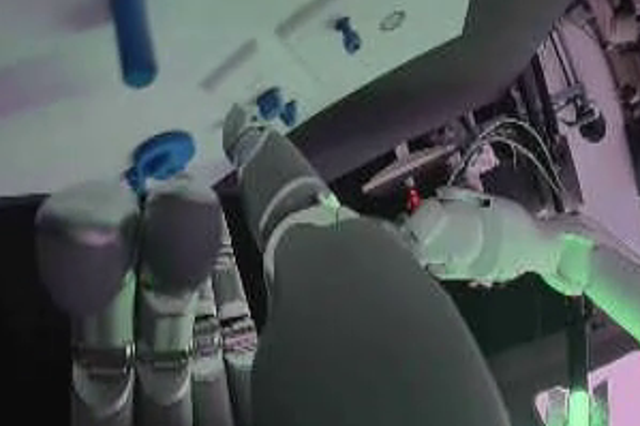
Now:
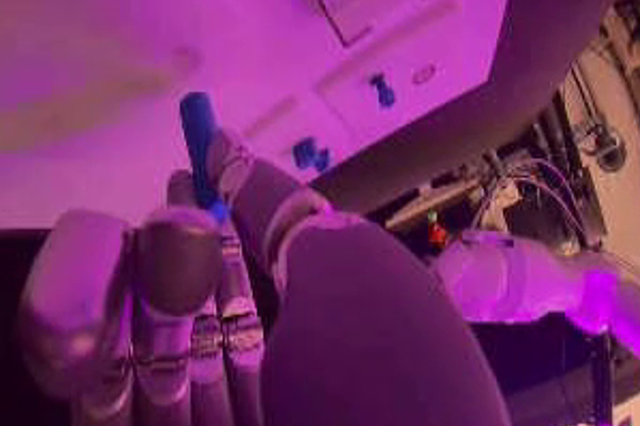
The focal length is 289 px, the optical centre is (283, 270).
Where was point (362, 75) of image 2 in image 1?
[326, 19]
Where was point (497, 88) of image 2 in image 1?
[472, 44]
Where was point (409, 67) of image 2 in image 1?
[376, 11]
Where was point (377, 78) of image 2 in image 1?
[342, 22]
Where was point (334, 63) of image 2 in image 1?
[295, 4]
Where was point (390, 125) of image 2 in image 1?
[360, 77]
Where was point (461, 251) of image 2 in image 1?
[436, 209]
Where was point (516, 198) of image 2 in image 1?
[494, 163]
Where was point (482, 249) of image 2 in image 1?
[458, 208]
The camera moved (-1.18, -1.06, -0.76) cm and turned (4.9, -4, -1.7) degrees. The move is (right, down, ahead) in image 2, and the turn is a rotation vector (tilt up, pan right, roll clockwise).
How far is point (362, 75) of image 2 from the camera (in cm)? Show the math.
In image 1: (326, 19)
Lens distortion: too large to triangulate
Estimated depth ≈ 19.1 cm
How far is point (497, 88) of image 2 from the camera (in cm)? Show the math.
In image 1: (472, 44)
Lens distortion: too large to triangulate
Estimated depth ≈ 28.6 cm
